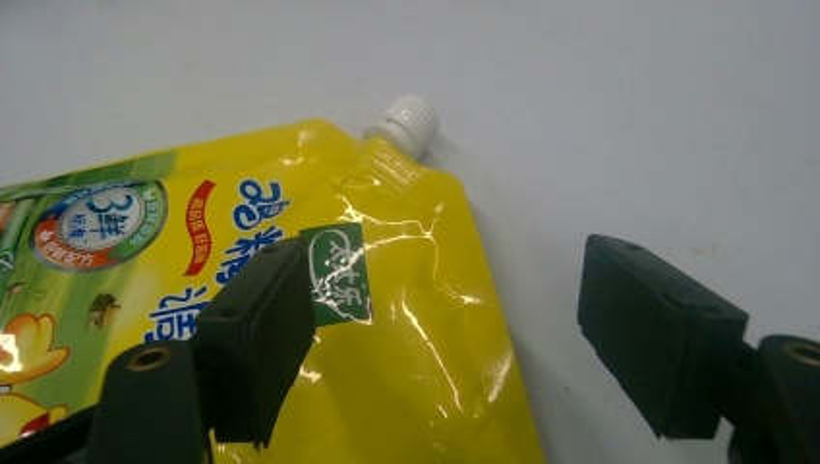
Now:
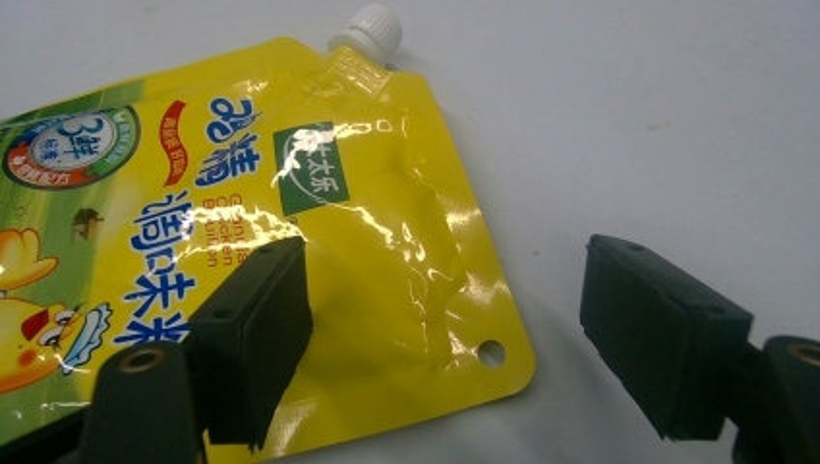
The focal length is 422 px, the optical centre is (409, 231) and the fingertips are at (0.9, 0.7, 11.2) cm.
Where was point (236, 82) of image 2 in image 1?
[267, 163]
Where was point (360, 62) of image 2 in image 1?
[394, 157]
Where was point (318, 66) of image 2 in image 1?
[350, 156]
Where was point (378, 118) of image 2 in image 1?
[408, 222]
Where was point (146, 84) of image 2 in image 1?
[177, 157]
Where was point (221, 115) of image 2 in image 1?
[249, 198]
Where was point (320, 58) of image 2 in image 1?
[353, 147]
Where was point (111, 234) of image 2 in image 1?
[125, 326]
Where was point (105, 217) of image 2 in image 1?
[122, 305]
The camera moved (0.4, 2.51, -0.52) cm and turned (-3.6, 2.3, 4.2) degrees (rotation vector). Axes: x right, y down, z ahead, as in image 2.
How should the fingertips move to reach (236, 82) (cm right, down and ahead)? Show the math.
Same point in image 1: (267, 163)
Lens distortion: small
With the camera's turn undone = (267, 163) rotated by (3.6, -2.3, -4.2) degrees = (240, 146)
Parallax in y = 146 - 82 = 64 px
Pixels from centre = 146 - 231 = -85 px
Depth = (focal length * move down - pixels from centre * move ahead) / parallax = (422 * 2.51 - (-85) * (-0.52)) / 64 = (1059.22 - 44.2) / 64 = 1015.02 / 64 = 15.9 cm
Right of the camera = (x - centre x) * depth / focal length = (236 - 409) * 15.9 / 422 = -6.5 cm
Down from the camera = (y - centre y) * depth / focal length = (82 - 231) * 15.9 / 422 = -5.6 cm
Offset = (right, down, depth) - fingertips = (-6.5, -5.6, 15.9) - (0.9, 0.7, 11.2) = (-7.4, -6.3, 4.7) cm
Between the fingers? no
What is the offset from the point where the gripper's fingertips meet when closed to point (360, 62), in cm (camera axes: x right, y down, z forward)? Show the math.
Same point in image 1: (394, 157)
Lens distortion: small
With the camera's turn undone = (394, 157) rotated by (3.6, -2.3, -4.2) degrees = (370, 131)
Parallax in y = 131 - 62 = 69 px
Pixels from centre = 131 - 231 = -100 px
Depth = (focal length * move down - pixels from centre * move ahead) / parallax = (422 * 2.51 - (-100) * (-0.52)) / 69 = (1059.22 - 52) / 69 = 1007.22 / 69 = 14.6 cm
Right of the camera = (x - centre x) * depth / focal length = (360 - 409) * 14.6 / 422 = -1.7 cm
Down from the camera = (y - centre y) * depth / focal length = (62 - 231) * 14.6 / 422 = -5.8 cm
Offset = (right, down, depth) - fingertips = (-1.7, -5.8, 14.6) - (0.9, 0.7, 11.2) = (-2.6, -6.5, 3.4) cm
Between the fingers? no
